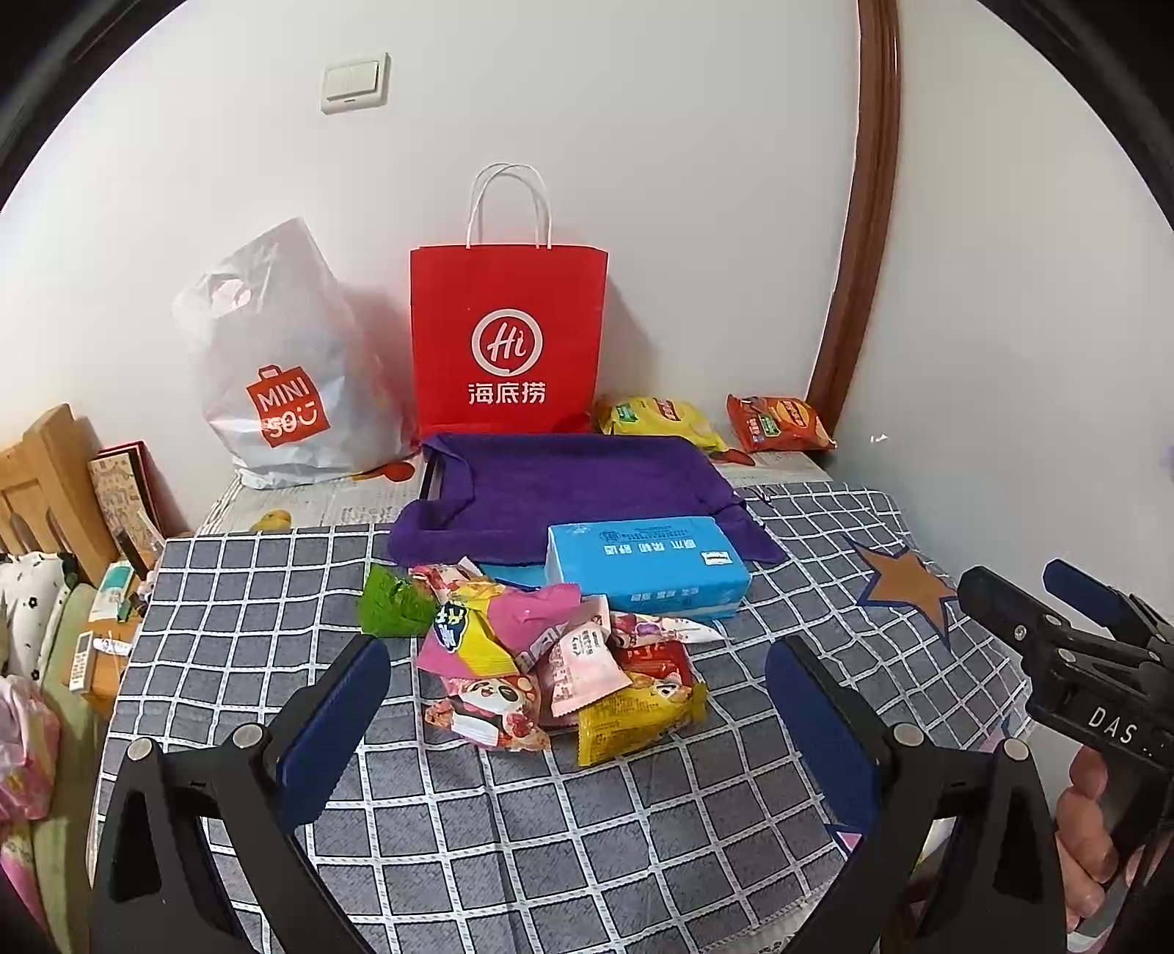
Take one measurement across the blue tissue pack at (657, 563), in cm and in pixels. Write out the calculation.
Actual size ≈ 16.6 cm
Opposite edges: (547, 550), (749, 574)
Apparent size = √((749 − 547)² + (574 − 550)²) = 203 px
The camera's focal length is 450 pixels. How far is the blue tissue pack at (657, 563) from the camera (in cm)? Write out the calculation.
Depth = focal length × actual size ÷ apparent size = 450 × 16.6 ÷ 203 = 36.8 cm
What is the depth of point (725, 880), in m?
0.193
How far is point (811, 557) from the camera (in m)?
0.453
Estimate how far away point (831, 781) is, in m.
0.066
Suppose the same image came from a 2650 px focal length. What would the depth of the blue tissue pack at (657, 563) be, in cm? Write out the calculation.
Depth = focal length × actual size ÷ apparent size = 2650 × 16.6 ÷ 203 = 216.7 cm
